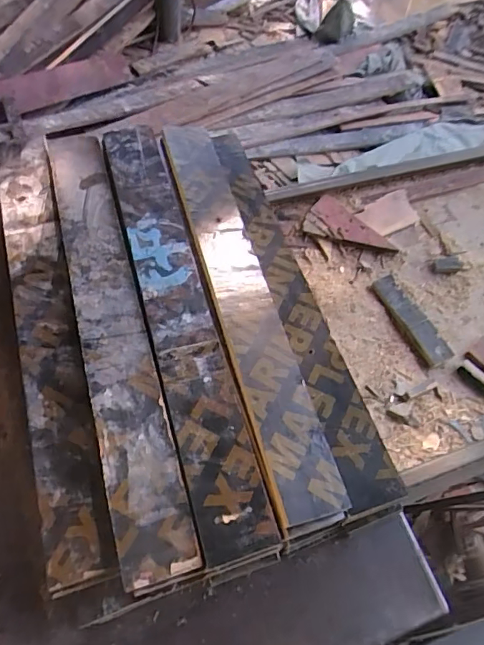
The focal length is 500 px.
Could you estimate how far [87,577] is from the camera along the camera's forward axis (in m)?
0.402

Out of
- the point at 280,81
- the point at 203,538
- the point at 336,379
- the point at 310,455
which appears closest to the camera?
the point at 203,538

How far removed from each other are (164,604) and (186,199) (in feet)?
1.416

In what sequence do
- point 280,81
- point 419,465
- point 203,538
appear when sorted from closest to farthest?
point 203,538 → point 419,465 → point 280,81

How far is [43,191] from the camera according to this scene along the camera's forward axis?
588mm

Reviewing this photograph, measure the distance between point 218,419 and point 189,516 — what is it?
0.085 m

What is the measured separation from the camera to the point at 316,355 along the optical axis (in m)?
0.527

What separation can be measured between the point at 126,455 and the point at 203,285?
19.2 centimetres

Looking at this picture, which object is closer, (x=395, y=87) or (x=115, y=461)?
(x=115, y=461)

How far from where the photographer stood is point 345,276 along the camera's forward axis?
31.20 inches

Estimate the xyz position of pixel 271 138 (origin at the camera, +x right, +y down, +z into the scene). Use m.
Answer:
(0.103, -0.641, 1.744)

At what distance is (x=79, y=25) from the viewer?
5.672 ft

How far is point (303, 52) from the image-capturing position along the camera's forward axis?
202.9 centimetres

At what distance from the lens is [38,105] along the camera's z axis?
1.669 m

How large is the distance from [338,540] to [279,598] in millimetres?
81

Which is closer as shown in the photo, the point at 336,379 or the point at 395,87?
the point at 336,379

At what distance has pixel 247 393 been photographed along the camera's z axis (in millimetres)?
480

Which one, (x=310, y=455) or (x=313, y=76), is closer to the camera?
(x=310, y=455)

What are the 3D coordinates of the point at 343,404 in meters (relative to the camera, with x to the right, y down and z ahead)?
(0.102, 0.082, 0.498)

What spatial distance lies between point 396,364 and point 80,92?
151.2 centimetres

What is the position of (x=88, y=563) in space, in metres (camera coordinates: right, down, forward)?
(-0.125, 0.195, 0.405)

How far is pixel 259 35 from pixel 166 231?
196.6cm

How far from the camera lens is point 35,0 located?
1708 millimetres
